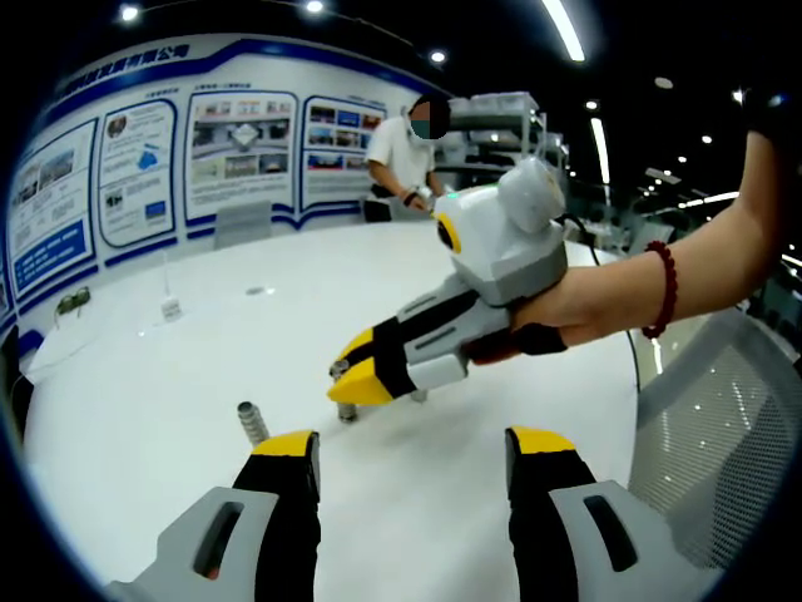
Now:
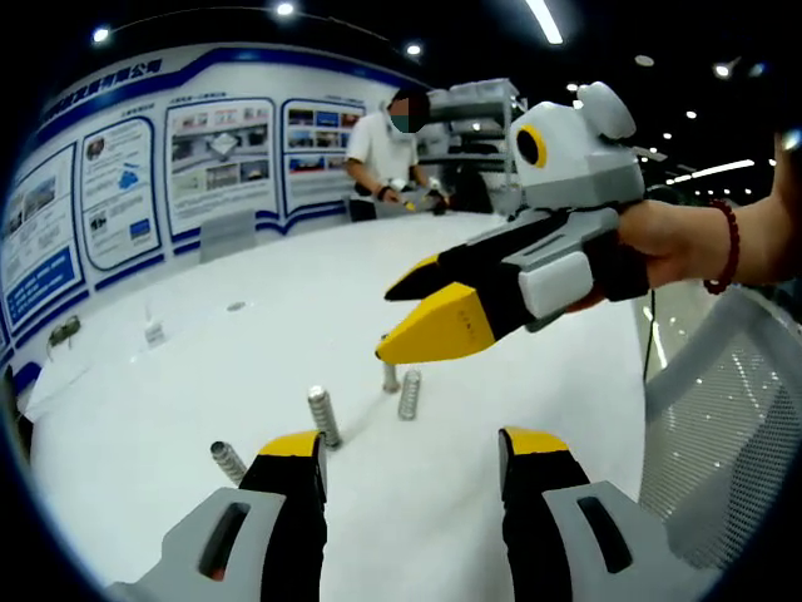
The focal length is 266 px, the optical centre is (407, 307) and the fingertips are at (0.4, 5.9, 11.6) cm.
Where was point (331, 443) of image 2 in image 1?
[347, 416]
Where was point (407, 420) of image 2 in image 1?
[418, 403]
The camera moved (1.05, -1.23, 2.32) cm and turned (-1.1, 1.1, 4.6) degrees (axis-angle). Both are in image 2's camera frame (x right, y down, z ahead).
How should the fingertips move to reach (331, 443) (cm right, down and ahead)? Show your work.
Same point in image 1: (347, 416)
Lens distortion: too large to triangulate
Depth by eye ≈ 18.1 cm
Right of the camera ≈ -5.9 cm
Down from the camera ≈ 10.5 cm
Offset = (right, down, depth) - fingertips = (-5.9, 10.5, 18.1) - (0.4, 5.9, 11.6) = (-6.3, 4.6, 6.5) cm
Between the fingers? no
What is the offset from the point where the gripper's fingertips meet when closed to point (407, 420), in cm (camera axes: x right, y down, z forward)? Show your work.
Same point in image 1: (418, 403)
Lens distortion: too large to triangulate
Depth by eye ≈ 21.0 cm
Right of the camera ≈ 0.0 cm
Down from the camera ≈ 9.5 cm
Offset = (right, down, depth) - fingertips = (0.0, 9.5, 21.0) - (0.4, 5.9, 11.6) = (-0.4, 3.6, 9.4) cm
Between the fingers? no
